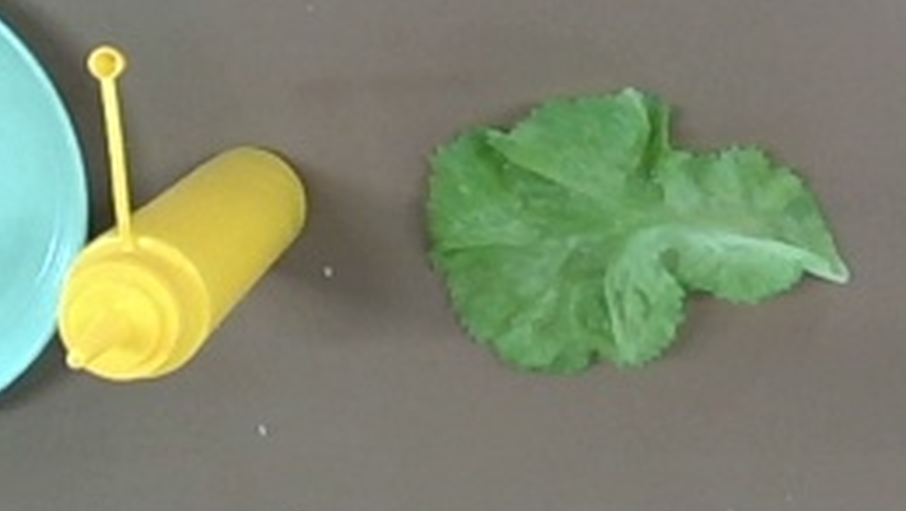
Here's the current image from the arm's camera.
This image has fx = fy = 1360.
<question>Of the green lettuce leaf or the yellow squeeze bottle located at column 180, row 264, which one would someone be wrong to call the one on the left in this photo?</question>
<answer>the green lettuce leaf</answer>
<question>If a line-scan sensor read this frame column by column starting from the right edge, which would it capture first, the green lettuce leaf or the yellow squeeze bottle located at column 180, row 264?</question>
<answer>the green lettuce leaf</answer>
